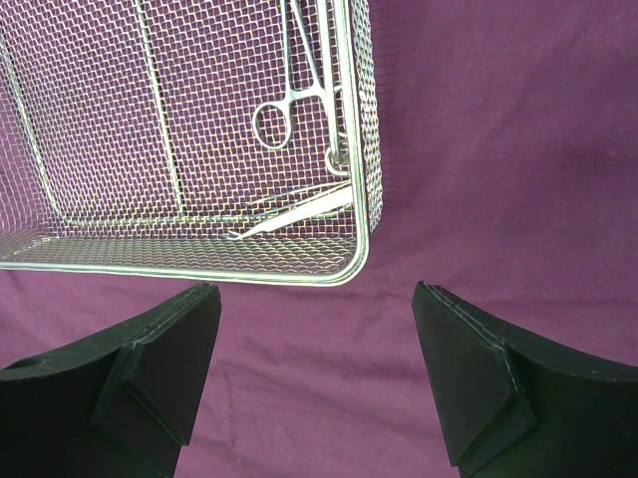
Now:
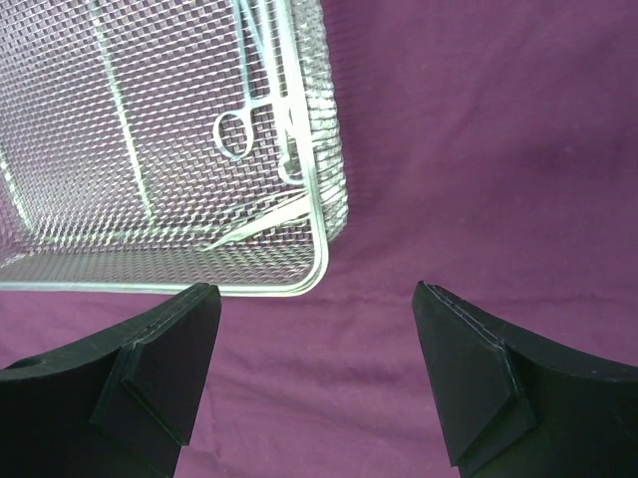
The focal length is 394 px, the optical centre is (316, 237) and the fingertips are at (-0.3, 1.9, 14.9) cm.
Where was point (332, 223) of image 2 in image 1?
[372, 216]
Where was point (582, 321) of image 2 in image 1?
[615, 324]
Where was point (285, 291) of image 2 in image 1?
[321, 281]
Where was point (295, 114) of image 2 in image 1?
[347, 105]
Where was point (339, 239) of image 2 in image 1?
[374, 233]
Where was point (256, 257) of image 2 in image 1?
[289, 247]
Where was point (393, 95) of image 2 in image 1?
[436, 92]
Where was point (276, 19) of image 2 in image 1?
[332, 9]
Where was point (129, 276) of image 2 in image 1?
[159, 261]
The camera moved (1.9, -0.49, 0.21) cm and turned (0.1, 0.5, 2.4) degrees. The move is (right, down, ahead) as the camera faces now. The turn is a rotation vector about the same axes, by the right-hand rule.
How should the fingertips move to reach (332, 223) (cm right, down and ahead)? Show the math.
Same point in image 1: (372, 216)
Lens distortion: small
With the camera's turn undone = (372, 216) rotated by (-0.1, -0.5, -2.4) degrees = (368, 214)
Disparity in x = 368 - 332 = 36 px
Pixels from centre = 368 - 316 = 52 px
Depth = (focal length * move right - pixels from centre * move ahead) / disparity = (394 * 1.9 - 52 * 0.21) / 36 = (748.6 - 10.92) / 36 = 737.68 / 36 = 20.5 cm
Right of the camera = (x - centre x) * depth / focal length = (332 - 316) * 20.5 / 394 = 0.8 cm
Down from the camera = (y - centre y) * depth / focal length = (223 - 237) * 20.5 / 394 = -0.7 cm
Offset = (right, down, depth) - fingertips = (0.8, -0.7, 20.5) - (-0.3, 1.9, 14.9) = (1.1, -2.6, 5.6) cm
Would closing now pinch that exact spot? no
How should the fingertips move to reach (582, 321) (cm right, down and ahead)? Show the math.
Same point in image 1: (615, 324)
Lens distortion: small
With the camera's turn undone = (615, 324) rotated by (-0.1, -0.5, -2.4) degrees = (613, 312)
Disparity in x = 613 - 582 = 31 px
Pixels from centre = 613 - 316 = 297 px
Depth = (focal length * move right - pixels from centre * move ahead) / disparity = (394 * 1.9 - 297 * 0.21) / 31 = (748.6 - 62.37) / 31 = 686.23 / 31 = 22.1 cm
Right of the camera ~ 15.1 cm
Down from the camera ~ 4.8 cm
Offset = (right, down, depth) - fingertips = (15.1, 4.8, 22.1) - (-0.3, 1.9, 14.9) = (15.4, 2.9, 7.2) cm
Would closing now pinch that exact spot? no
